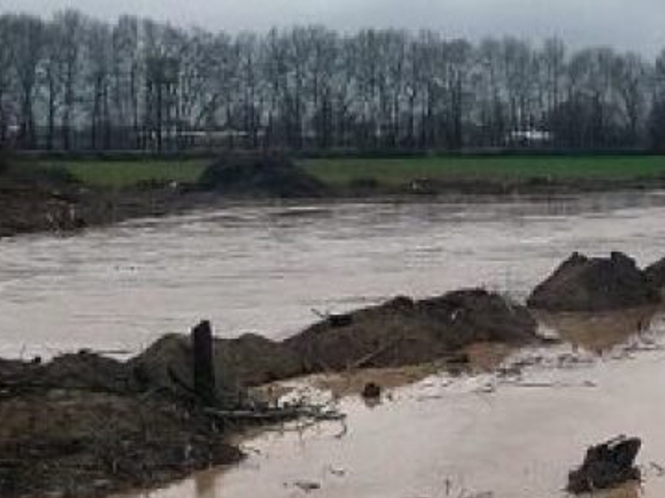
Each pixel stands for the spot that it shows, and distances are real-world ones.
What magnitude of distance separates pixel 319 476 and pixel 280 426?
7.74 feet

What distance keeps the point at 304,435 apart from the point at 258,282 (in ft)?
64.6

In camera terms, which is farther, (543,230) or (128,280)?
(543,230)

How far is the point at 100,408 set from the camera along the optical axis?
15.5 metres

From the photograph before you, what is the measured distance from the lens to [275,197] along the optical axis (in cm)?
7821

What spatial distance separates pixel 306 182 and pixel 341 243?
32501 mm

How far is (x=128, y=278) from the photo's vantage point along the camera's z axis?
37.5m

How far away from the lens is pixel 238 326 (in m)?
27.6

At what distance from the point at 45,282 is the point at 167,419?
21.7m

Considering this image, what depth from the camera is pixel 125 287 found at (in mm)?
35190

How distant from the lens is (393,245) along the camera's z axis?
47531 millimetres

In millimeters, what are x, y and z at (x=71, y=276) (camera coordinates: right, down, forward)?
(-5704, 652, 38357)

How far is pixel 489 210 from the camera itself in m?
67.8

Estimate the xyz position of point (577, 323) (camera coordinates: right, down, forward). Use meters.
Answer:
(3.93, 1.18, 26.87)

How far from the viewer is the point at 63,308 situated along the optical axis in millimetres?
31124

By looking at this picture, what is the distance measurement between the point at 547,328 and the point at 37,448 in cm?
1302

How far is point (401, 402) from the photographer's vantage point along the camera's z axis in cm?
1889

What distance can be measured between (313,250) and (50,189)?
2678cm

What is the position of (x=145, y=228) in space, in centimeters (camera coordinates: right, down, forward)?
(-620, -64, 5810)
